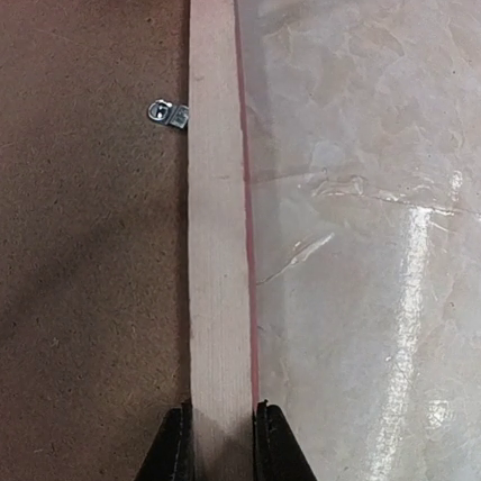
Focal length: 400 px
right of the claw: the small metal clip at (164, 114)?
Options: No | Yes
No

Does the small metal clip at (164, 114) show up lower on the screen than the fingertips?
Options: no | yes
no

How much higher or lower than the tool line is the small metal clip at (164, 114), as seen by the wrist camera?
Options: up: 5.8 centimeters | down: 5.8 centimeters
up: 5.8 centimeters

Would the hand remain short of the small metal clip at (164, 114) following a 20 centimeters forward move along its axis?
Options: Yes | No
No

